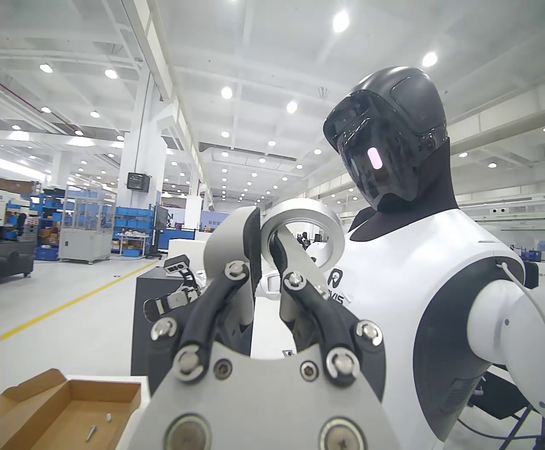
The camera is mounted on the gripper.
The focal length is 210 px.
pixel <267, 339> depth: 94 in.
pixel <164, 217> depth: 277 in.
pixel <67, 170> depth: 255 in.
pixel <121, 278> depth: 163 in.
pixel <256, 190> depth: 346 in.
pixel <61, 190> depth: 211 in.
